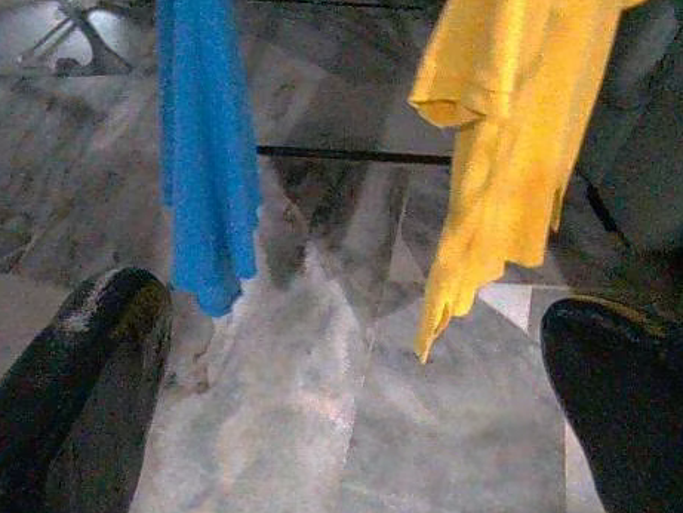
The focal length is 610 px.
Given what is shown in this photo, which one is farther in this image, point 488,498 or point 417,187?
point 417,187

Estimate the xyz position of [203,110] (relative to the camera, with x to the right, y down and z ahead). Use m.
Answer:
(-0.123, -0.130, 0.538)

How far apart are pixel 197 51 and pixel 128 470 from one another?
0.480 metres

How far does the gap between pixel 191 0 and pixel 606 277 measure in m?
0.855

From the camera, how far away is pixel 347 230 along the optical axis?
1.074m

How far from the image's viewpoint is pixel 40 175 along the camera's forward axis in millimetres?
1104

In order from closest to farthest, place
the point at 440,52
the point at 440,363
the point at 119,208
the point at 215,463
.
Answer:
the point at 440,52, the point at 215,463, the point at 440,363, the point at 119,208

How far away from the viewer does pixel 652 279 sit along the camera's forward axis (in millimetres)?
1063

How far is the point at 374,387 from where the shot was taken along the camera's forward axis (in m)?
0.875

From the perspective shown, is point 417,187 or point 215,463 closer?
point 215,463

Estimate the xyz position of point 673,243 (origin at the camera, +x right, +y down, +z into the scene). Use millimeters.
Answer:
(538, -20, 988)

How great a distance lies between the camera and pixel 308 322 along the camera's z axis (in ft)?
3.078

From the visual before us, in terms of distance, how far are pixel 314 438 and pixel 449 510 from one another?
0.200 metres

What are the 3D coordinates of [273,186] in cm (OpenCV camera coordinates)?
(-12.9, -13.1, 113.4)

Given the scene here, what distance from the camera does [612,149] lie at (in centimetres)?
108.4

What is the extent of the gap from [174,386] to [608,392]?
2.719 feet

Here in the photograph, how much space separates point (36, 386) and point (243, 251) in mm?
584

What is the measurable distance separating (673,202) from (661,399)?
39.95 inches

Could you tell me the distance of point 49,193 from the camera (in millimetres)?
1074

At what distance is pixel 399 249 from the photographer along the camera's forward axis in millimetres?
1054

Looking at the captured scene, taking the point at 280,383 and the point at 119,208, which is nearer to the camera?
the point at 280,383

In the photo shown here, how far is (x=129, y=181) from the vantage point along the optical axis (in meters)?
1.112

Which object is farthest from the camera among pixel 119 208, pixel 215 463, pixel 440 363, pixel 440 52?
pixel 119 208
